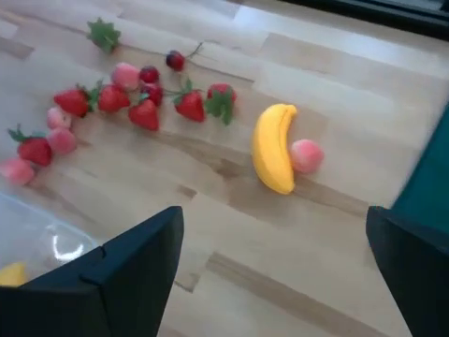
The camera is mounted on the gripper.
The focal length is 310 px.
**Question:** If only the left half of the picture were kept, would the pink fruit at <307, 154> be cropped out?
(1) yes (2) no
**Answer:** (1) yes

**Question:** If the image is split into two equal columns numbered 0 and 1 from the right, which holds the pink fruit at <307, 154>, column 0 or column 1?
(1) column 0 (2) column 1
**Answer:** (1) column 0

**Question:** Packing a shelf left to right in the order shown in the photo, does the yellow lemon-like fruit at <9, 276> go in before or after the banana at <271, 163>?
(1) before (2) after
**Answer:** (1) before

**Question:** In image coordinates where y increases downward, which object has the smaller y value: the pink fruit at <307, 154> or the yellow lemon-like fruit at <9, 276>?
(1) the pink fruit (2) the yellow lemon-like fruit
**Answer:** (1) the pink fruit

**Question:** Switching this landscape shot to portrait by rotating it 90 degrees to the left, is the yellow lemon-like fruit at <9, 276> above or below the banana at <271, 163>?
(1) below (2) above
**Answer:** (1) below

